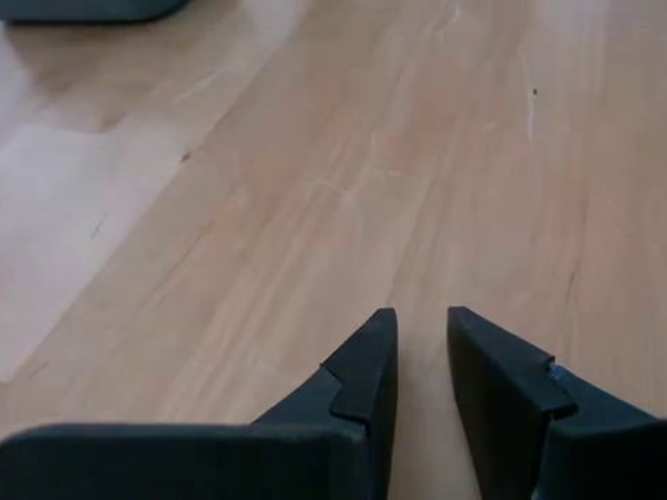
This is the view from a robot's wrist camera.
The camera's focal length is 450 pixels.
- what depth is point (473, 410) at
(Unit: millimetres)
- 82 millimetres
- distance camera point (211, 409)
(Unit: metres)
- 0.113 metres
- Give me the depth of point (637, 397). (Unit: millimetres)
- 92 millimetres
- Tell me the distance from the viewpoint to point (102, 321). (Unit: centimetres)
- 13.7 centimetres
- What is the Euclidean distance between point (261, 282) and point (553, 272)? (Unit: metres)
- 0.081 metres
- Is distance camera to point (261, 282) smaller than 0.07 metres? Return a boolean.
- False
